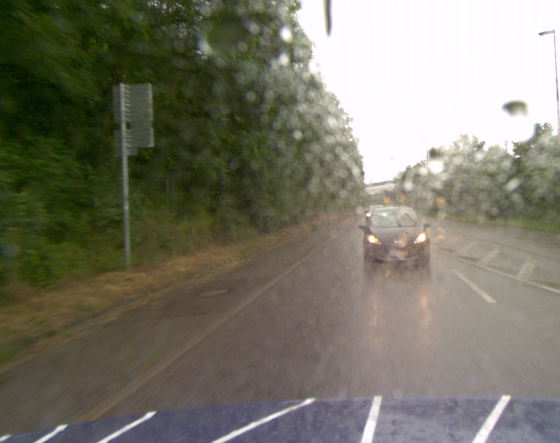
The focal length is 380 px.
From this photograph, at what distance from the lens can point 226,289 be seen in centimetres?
840

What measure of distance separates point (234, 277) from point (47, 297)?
12.3 ft

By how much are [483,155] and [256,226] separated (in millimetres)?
28384

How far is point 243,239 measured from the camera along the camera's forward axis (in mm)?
15025

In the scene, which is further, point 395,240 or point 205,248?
point 205,248

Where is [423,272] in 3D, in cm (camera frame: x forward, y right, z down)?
(861, 347, 125)

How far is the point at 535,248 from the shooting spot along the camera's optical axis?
35.5ft

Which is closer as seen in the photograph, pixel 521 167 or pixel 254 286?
pixel 254 286

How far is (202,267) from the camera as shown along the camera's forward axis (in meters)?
10.9

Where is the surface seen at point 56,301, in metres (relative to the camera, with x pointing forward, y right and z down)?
(7.36, -3.41, 1.26)

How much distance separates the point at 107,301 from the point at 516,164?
26648 mm

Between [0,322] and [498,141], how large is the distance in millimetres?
37235

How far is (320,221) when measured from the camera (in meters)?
31.0

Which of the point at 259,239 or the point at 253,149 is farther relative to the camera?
the point at 259,239

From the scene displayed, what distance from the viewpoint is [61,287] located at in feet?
24.8

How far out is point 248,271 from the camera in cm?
1064

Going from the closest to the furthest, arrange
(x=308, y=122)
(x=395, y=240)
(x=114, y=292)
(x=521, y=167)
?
(x=114, y=292) < (x=395, y=240) < (x=308, y=122) < (x=521, y=167)

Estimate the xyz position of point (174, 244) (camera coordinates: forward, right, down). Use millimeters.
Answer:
(10877, -2500, 574)

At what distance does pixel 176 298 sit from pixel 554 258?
9290 millimetres

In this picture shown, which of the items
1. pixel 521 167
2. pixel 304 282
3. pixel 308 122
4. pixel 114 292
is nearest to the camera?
pixel 114 292

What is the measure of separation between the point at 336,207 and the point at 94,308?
124 ft

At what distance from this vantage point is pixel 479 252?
10.9m

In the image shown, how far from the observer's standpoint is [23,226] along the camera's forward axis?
7156 mm
